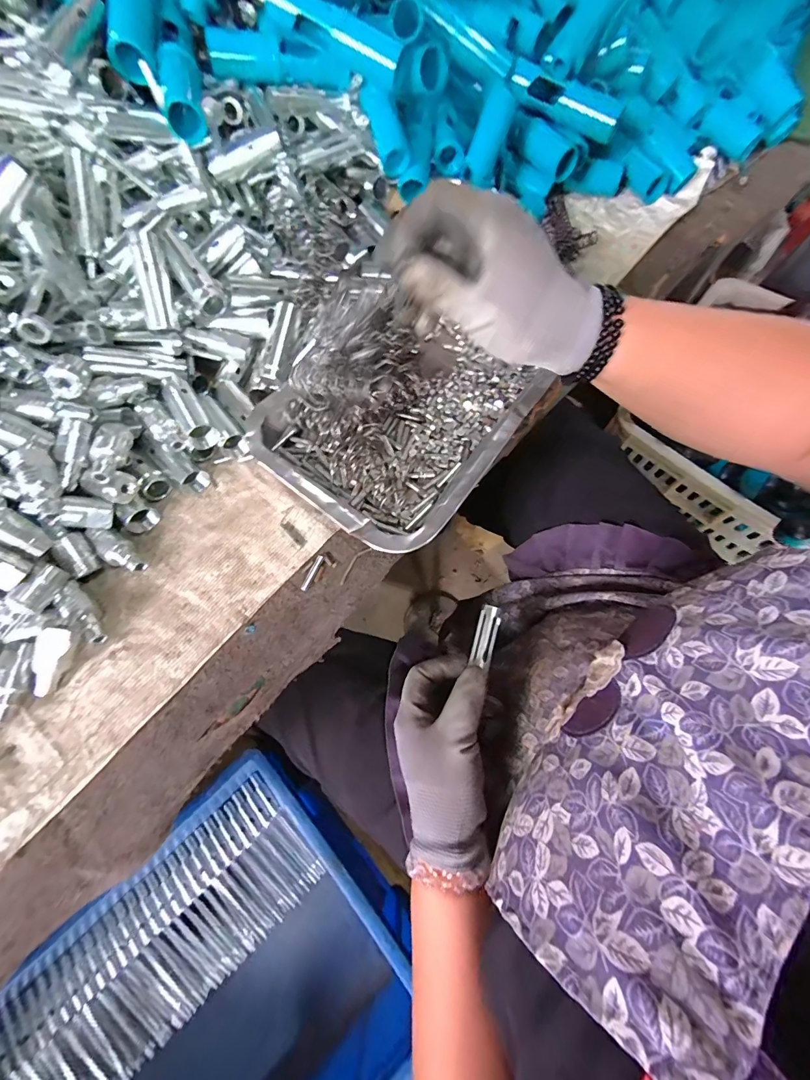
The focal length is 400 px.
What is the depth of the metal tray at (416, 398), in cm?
34.3
